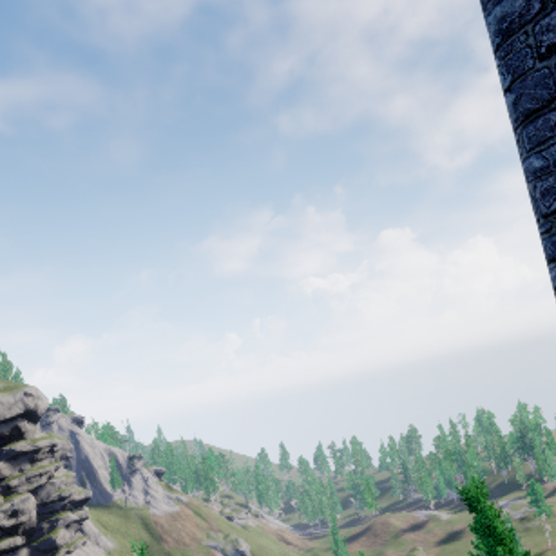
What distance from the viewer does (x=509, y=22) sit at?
29.0 ft

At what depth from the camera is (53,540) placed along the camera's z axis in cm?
7465

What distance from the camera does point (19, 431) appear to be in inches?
3008

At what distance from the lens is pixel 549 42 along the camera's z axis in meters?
8.30
